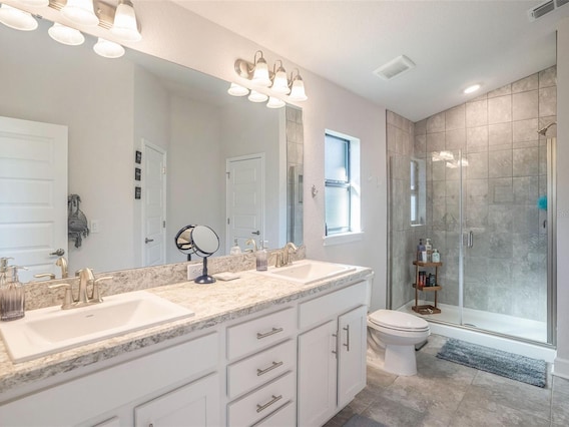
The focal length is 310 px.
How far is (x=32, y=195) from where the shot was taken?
1165 millimetres

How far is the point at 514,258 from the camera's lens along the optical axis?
346cm

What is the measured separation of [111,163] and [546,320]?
3862 mm

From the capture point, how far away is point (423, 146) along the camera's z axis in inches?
160

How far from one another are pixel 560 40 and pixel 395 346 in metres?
2.64

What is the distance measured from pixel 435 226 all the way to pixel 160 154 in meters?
3.41

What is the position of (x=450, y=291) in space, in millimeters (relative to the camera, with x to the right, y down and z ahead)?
(1971, 927, 3811)

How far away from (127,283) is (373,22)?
213 cm

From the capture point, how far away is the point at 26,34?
117 centimetres

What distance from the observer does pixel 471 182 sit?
3.68 m

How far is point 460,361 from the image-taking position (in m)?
2.67

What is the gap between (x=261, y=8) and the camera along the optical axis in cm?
179

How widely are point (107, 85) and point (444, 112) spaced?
377 cm

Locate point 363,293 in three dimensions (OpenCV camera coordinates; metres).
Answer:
(0.51, 0.52, 2.05)

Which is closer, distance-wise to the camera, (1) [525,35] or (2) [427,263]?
(1) [525,35]

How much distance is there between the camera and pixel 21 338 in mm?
883

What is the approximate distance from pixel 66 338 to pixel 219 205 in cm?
101

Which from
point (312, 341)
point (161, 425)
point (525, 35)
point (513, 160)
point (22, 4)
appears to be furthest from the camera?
point (513, 160)

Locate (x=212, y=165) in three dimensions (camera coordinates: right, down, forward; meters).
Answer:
(-0.43, -0.29, 1.85)

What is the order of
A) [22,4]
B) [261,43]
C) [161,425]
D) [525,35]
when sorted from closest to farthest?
1. [161,425]
2. [22,4]
3. [261,43]
4. [525,35]

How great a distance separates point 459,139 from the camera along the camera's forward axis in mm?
3789

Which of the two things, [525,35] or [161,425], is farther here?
[525,35]

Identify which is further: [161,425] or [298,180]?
[298,180]
